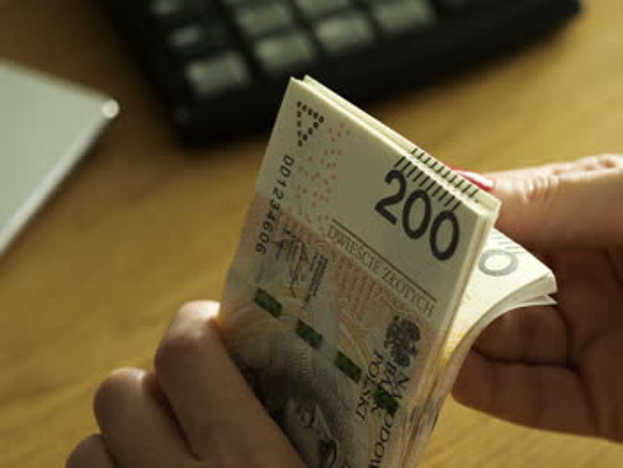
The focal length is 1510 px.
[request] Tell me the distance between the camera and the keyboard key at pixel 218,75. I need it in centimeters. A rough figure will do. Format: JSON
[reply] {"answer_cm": 42}
